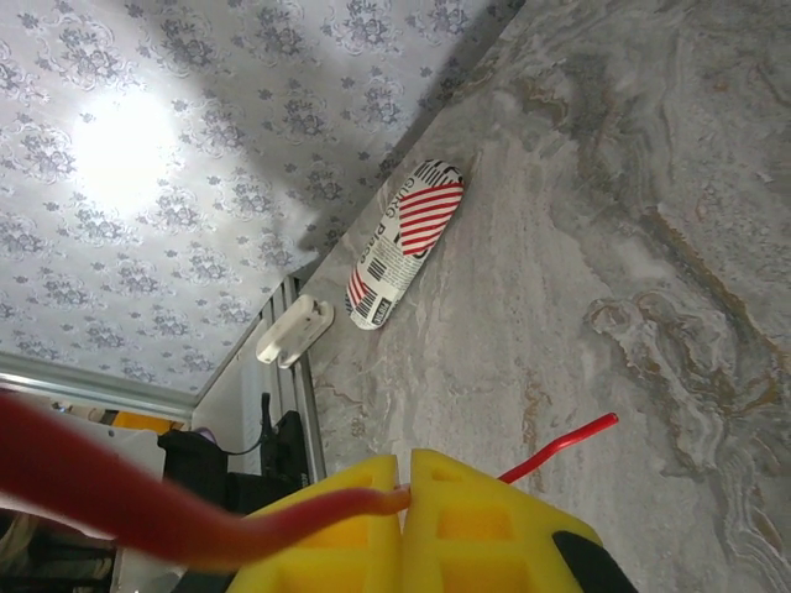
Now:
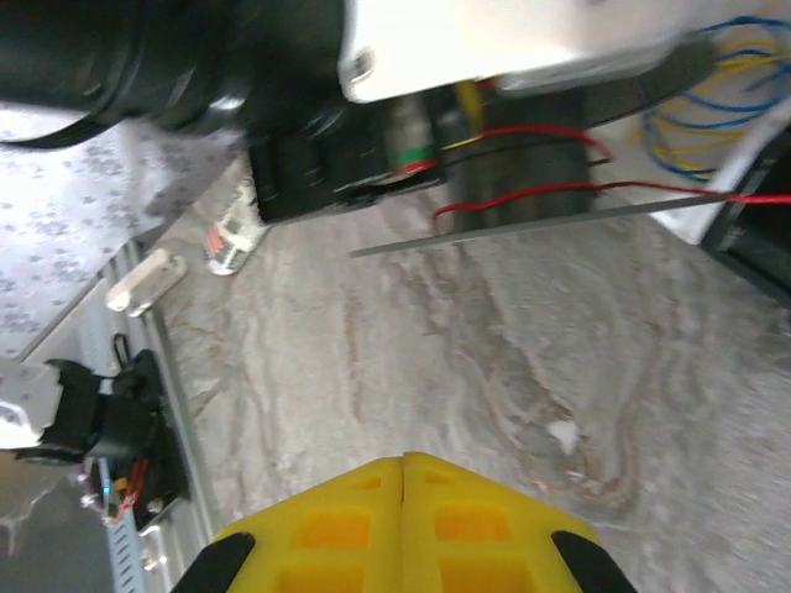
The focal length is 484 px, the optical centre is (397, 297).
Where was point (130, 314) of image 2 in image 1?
[280, 365]
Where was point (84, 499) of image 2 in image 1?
hidden
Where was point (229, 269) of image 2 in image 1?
[373, 324]
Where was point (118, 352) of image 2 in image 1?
[264, 413]
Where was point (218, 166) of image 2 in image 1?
[370, 188]
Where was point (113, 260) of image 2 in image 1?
[271, 299]
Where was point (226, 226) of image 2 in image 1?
[368, 270]
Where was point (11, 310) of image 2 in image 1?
[188, 352]
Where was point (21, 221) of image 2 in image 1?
[185, 267]
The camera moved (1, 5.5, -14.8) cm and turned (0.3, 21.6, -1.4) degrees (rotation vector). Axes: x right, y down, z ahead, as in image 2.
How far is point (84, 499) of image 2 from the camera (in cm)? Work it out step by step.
Same point in image 1: hidden, so can't triangulate
Depth by eye: about 53.8 cm
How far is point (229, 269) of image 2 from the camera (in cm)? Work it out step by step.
Same point in image 1: (373, 324)
Lens distortion: small
Corrected for the turn = (373, 324) rotated by (-0.3, -21.6, 1.4) degrees = (176, 326)
Disparity in y = 326 - 269 = 57 px
Pixels from centre = 326 - 297 = 29 px
Depth = (focal length * move down - pixels from centre * move ahead) / disparity = (484 * 5.5 - 29 * (-14.8)) / 57 = (2662 - (-429.2)) / 57 = 3091.2 / 57 = 54.2 cm
